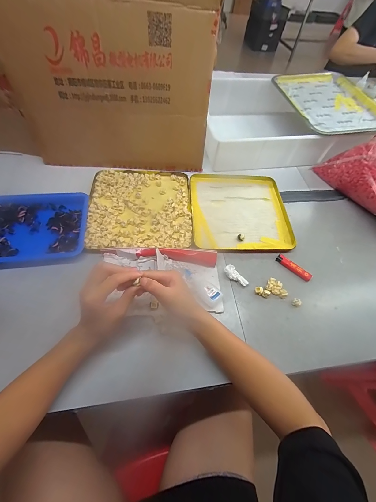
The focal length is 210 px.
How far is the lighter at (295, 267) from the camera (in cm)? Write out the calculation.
Endpoints: (277, 256), (310, 279)
Real size ~ 8.9 cm
Size in pixels = sqrt((310 - 277)**2 + (279 - 256)**2) = 40 px
Depth = focal length * real size / size in pixels = 210 * 8.9 / 40 = 46.7 cm
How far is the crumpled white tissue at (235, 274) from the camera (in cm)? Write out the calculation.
Endpoints: (226, 265), (245, 287)
Real size ~ 5.9 cm
Size in pixels = sqrt((245 - 226)**2 + (287 - 265)**2) = 29 px
Depth = focal length * real size / size in pixels = 210 * 5.9 / 29 = 42.7 cm
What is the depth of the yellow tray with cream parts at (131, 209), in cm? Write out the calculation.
Endpoints: (88, 209), (190, 209)
Real size ~ 24.6 cm
Size in pixels = 190 - 88 = 102 px
Depth = focal length * real size / size in pixels = 210 * 24.6 / 102 = 50.6 cm
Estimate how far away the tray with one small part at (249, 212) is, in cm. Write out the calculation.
Endpoints: (191, 215), (288, 215)
Real size ~ 24.9 cm
Size in pixels = 288 - 191 = 97 px
Depth = focal length * real size / size in pixels = 210 * 24.9 / 97 = 53.9 cm
